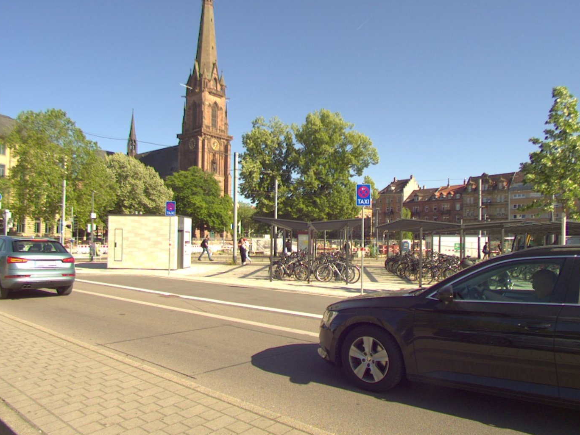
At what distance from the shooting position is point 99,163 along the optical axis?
64454mm

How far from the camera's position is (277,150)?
228 feet

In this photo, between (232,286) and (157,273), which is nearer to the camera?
(232,286)

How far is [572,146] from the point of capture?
11178 mm

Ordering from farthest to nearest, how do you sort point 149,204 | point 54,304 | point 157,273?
point 149,204
point 157,273
point 54,304

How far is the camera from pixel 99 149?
6652cm

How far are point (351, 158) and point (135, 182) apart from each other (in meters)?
38.7

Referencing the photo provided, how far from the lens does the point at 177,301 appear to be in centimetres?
1116

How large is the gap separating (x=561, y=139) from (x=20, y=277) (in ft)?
47.2

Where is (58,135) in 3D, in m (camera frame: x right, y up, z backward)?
(-34.30, 11.68, -62.01)

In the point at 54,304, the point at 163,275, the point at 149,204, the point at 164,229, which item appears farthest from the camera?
the point at 149,204

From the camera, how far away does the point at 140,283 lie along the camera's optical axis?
15868mm

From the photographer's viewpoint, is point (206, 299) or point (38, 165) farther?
point (38, 165)

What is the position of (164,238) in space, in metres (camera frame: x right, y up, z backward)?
(-6.58, -1.09, -21.92)

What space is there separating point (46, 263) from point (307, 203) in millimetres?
50594

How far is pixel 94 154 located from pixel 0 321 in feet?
216

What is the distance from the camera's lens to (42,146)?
6200 cm

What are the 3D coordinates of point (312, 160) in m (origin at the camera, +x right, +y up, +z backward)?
(3.06, 7.66, -59.25)

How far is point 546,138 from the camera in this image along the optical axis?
12108mm

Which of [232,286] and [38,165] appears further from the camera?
[38,165]

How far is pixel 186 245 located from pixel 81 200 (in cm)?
4718

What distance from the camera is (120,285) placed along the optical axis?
15277 mm

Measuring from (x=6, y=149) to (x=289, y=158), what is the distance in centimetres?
4288
